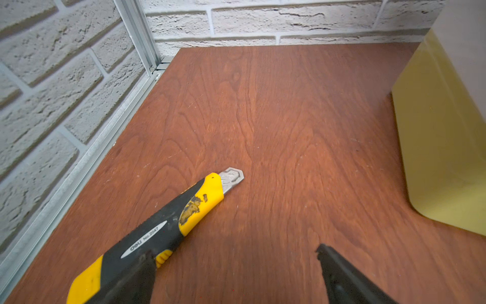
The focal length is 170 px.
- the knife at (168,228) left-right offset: 5.7 cm to the left.
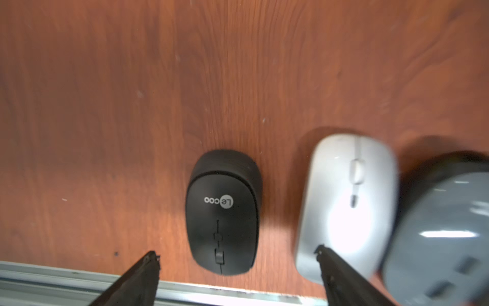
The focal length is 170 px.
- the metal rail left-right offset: 18.3 cm to the left.
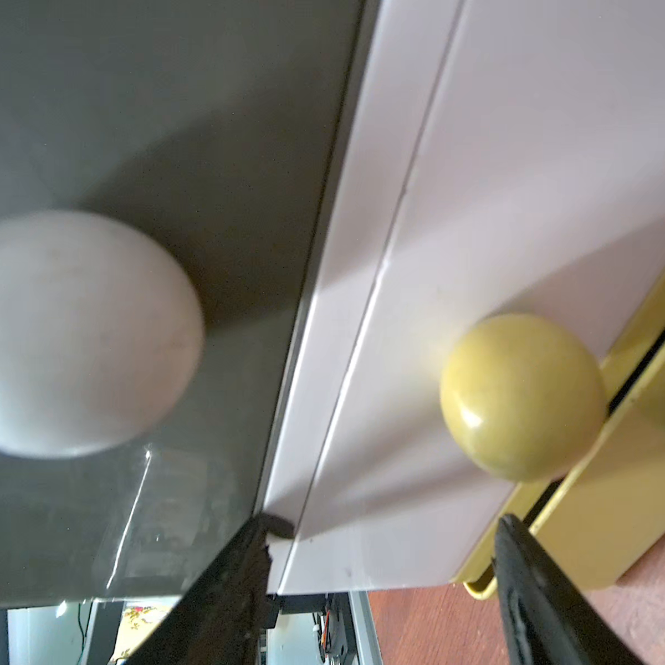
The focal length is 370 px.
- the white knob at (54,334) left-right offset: 4.1 cm to the left.
